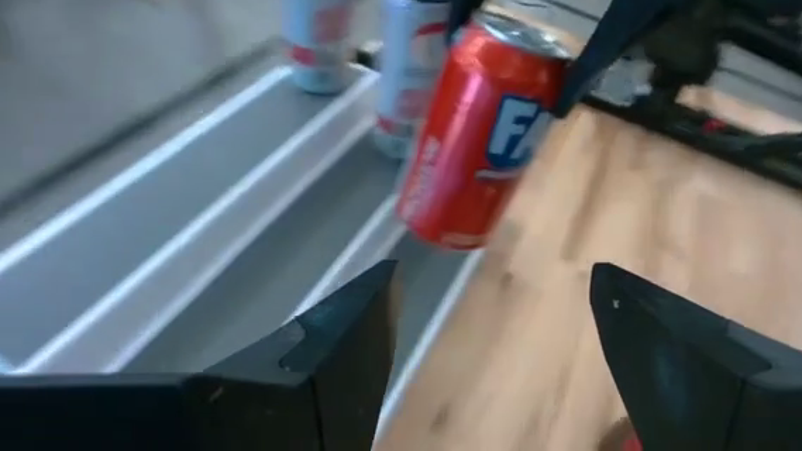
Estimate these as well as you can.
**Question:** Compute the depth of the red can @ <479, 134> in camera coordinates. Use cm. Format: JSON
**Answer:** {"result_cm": 21.7}

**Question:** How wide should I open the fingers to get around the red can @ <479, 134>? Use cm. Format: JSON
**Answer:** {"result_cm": 5.6}

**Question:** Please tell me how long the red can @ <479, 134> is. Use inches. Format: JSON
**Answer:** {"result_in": 4.9}

